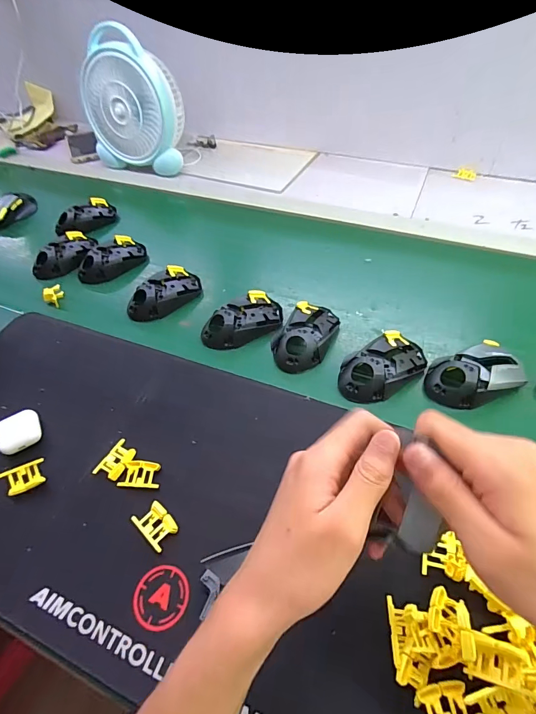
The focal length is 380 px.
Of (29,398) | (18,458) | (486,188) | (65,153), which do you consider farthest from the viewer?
(65,153)

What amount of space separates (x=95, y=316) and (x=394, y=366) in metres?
0.439

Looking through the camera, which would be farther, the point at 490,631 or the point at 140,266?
the point at 140,266

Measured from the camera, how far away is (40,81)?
1.039m

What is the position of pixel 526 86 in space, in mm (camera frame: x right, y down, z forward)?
(476, -500, 693)

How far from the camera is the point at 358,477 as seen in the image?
216 millimetres

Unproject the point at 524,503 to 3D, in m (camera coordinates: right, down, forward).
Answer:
(0.124, 0.071, 0.182)

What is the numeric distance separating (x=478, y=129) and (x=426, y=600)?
2.810 feet

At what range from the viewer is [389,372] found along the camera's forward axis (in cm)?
43.7

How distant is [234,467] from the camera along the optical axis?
0.400 m

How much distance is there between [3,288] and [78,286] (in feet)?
0.802

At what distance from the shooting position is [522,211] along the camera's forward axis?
2.268 ft

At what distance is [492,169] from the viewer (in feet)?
2.575

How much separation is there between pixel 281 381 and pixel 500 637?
29.8 cm

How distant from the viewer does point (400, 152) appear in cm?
86.0

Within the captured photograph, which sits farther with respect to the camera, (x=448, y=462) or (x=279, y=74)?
(x=279, y=74)

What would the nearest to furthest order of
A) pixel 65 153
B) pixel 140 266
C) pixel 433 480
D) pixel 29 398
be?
pixel 433 480, pixel 29 398, pixel 140 266, pixel 65 153

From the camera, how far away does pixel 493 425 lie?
0.445m

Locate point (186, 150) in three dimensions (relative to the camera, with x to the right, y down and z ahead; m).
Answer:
(-0.207, -0.524, 0.952)

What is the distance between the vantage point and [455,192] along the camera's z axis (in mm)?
748

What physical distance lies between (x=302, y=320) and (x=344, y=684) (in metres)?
0.382

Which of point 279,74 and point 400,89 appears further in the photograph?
point 279,74

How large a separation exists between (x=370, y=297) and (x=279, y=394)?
22.5 cm
